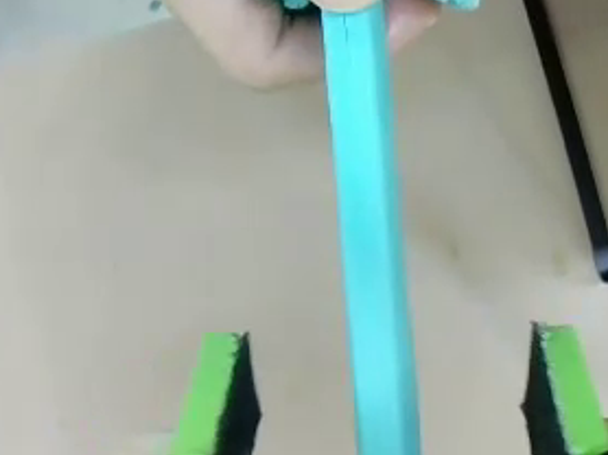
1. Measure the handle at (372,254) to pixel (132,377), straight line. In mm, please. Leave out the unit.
344
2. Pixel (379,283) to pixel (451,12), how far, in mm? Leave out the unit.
339
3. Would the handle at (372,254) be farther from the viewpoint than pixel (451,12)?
No.
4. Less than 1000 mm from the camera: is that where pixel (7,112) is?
Yes.
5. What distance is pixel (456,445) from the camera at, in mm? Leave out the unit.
418
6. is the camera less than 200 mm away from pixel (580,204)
No.
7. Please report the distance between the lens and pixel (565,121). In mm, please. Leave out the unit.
420
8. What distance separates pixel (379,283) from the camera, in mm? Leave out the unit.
133
